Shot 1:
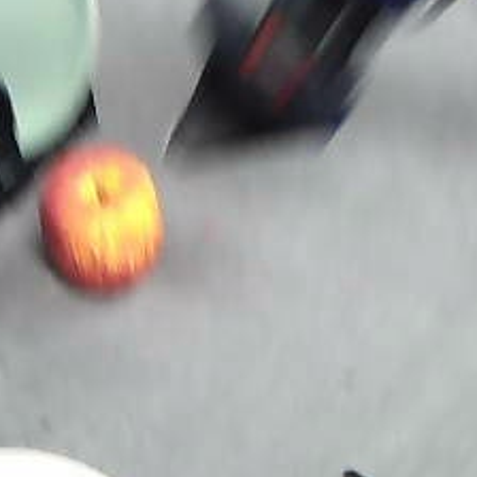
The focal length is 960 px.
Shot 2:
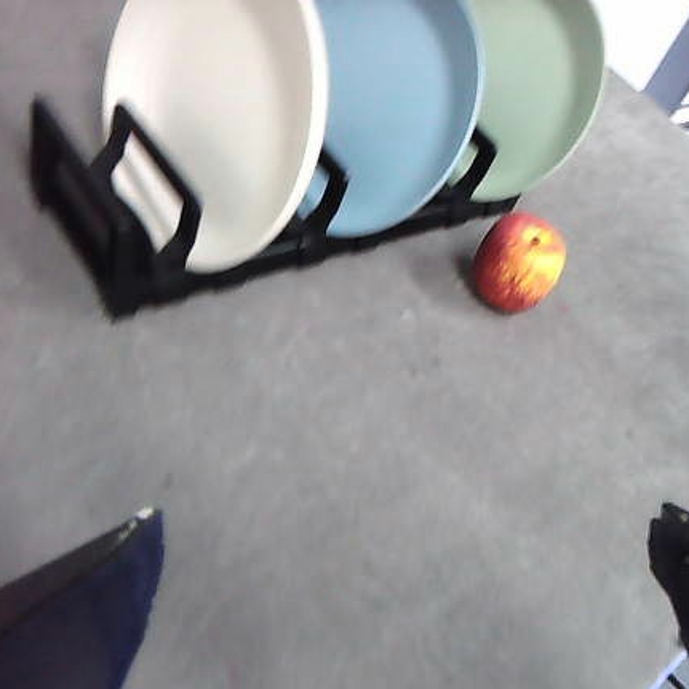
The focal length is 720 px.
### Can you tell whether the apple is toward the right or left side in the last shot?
right

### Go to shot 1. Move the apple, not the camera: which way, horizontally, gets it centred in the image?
right

